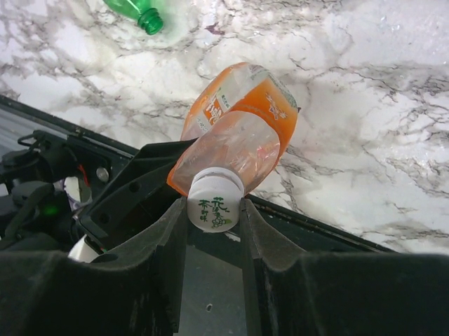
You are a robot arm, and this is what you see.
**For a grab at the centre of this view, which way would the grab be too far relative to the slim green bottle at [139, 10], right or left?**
right

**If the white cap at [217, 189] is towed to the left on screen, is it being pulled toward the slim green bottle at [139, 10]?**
yes

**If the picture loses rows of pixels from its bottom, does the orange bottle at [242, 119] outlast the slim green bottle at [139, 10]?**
no

